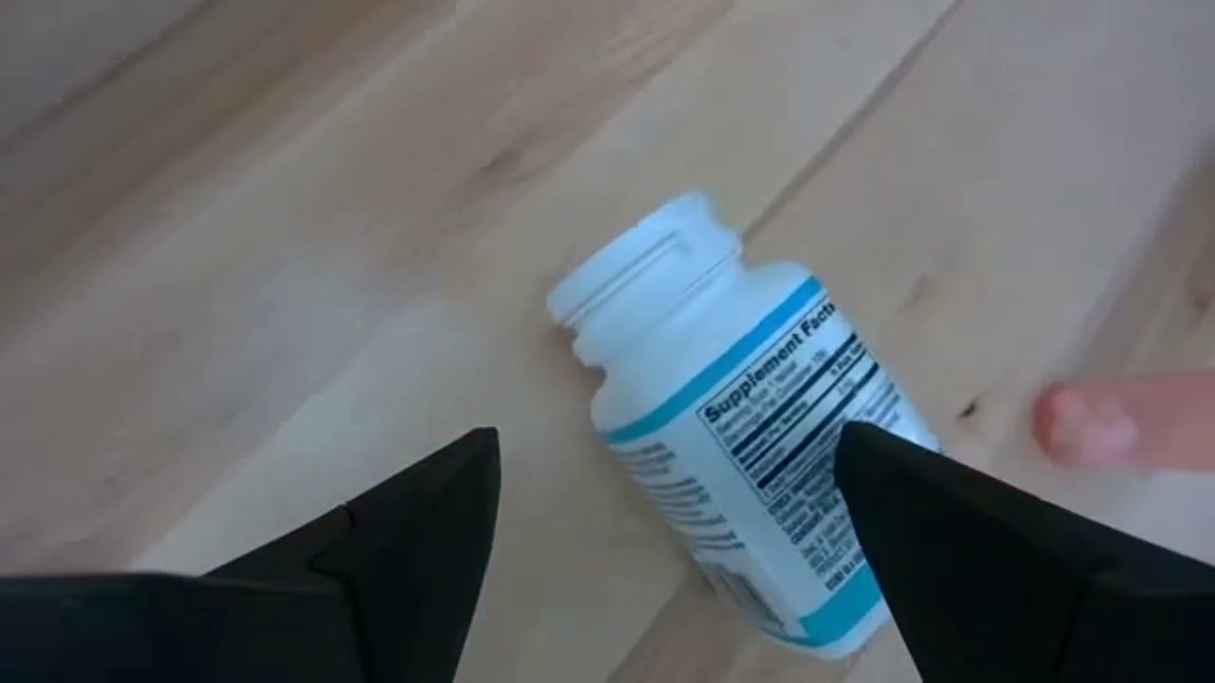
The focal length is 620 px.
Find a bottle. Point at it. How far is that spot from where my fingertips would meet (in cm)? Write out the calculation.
Where the fingertips would meet: at (670, 455), depth ≈ 11.0 cm
Bottle: at (724, 344), depth ≈ 10.3 cm
Forward = object depth − fingertip depth = 10.3 − 11.0 = -0.7 cm
Right of the fingertips ≈ 0.8 cm
Down from the fingertips ≈ -2.0 cm
Distance = √(forward² + right² + down²) = √((-0.7)² + 0.8² + (-2.0)²) = 2.3 cm
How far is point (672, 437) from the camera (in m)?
0.102
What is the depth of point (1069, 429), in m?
0.163
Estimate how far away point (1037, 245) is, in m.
0.168
